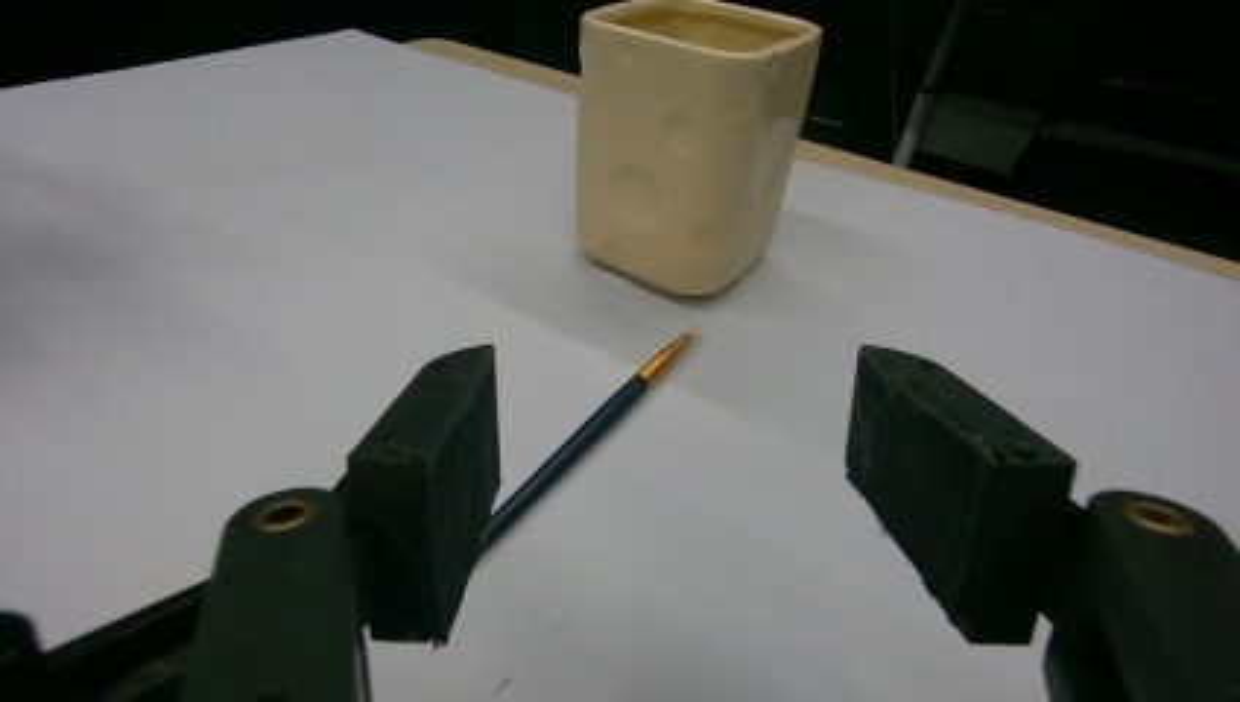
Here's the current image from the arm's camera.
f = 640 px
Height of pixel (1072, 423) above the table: 0.0 centimeters
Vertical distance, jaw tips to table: 8.9 centimeters
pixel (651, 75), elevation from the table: 9.5 centimeters
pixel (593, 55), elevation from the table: 9.6 centimeters
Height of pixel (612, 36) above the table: 10.5 centimeters
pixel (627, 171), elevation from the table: 5.4 centimeters
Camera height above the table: 16.4 centimeters
